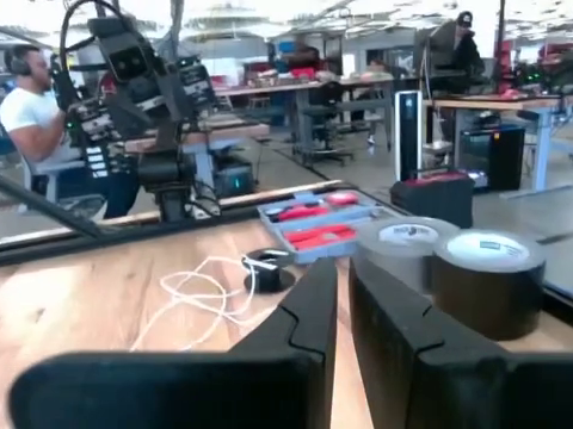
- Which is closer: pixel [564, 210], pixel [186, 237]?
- Pixel [186, 237].
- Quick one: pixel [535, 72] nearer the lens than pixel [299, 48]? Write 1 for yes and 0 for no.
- 1
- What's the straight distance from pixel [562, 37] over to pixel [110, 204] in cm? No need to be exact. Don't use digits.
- Four hundred sixty-three centimetres.
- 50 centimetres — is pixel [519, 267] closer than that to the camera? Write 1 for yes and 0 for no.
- 1
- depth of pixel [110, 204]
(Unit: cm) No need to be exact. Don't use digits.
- Two hundred forty-three centimetres.
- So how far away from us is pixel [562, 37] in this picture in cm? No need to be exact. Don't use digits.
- Three hundred eighty-seven centimetres.
